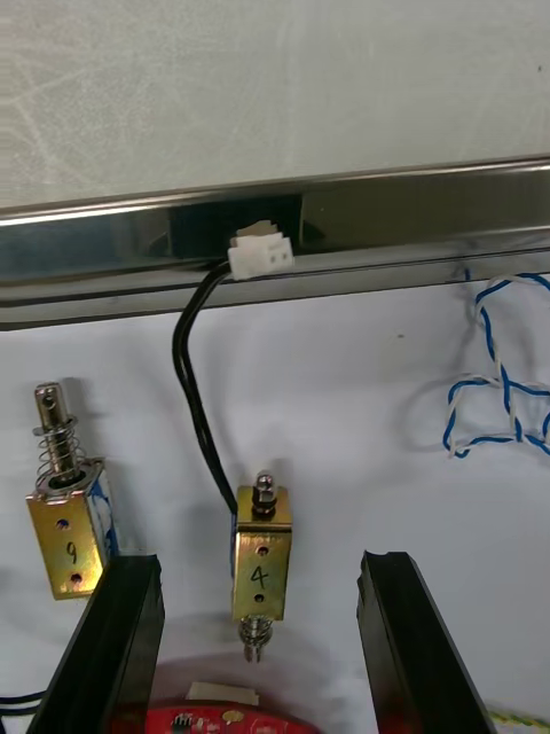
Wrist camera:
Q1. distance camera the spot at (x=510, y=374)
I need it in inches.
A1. 5 in.

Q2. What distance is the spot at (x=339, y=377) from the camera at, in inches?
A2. 4 in.

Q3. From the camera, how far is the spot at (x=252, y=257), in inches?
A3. 3 in.

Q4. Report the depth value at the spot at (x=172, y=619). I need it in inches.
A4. 5 in.

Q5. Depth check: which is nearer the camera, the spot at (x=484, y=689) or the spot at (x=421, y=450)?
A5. The spot at (x=421, y=450).

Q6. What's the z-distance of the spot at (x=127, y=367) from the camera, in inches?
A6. 4 in.

